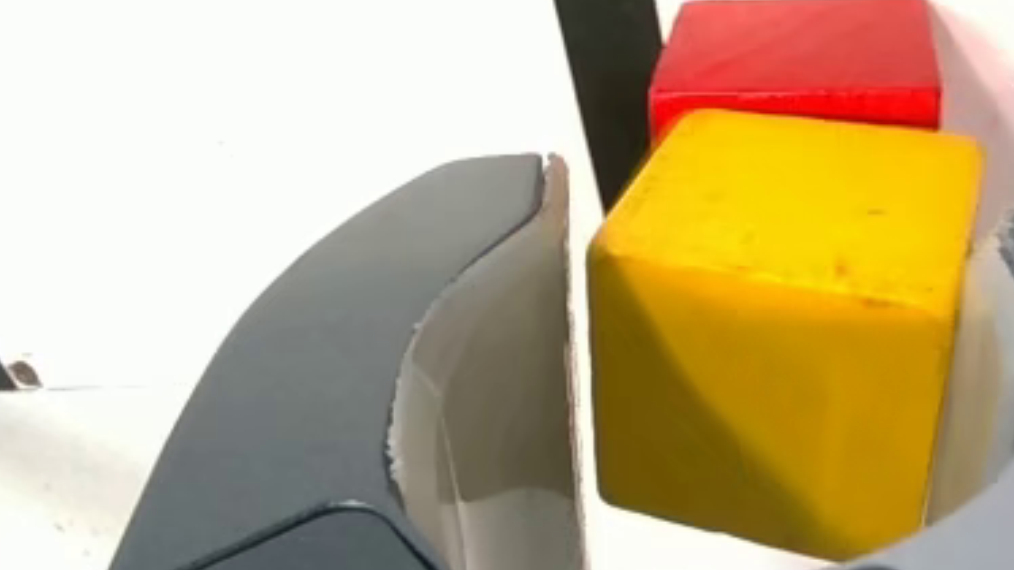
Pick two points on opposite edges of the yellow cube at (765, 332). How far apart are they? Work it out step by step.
Real span: about 5.3 cm
Edge pixels: (733, 533), (801, 117)
Apparent span = sqrt((801 - 733)^2 + (533 - 117)^2) = 422 px
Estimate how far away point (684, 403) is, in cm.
11.7
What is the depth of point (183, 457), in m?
0.080
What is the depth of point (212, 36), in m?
0.207
